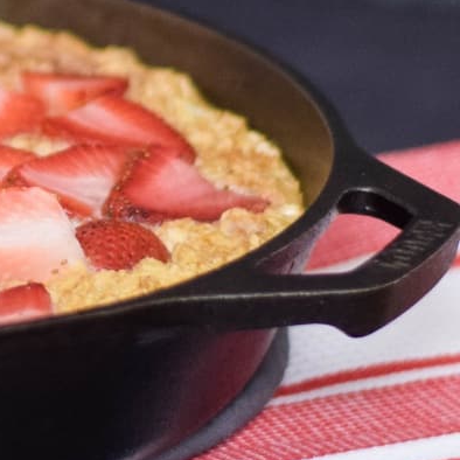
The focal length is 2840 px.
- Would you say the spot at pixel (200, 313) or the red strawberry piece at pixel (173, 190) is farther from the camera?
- The red strawberry piece at pixel (173, 190)
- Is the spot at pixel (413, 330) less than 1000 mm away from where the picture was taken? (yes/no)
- Yes
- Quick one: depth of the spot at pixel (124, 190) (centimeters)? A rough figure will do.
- 72 cm
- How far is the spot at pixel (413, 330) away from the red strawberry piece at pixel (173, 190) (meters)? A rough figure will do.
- 0.07 m
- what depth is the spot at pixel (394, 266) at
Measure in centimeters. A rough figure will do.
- 63 cm
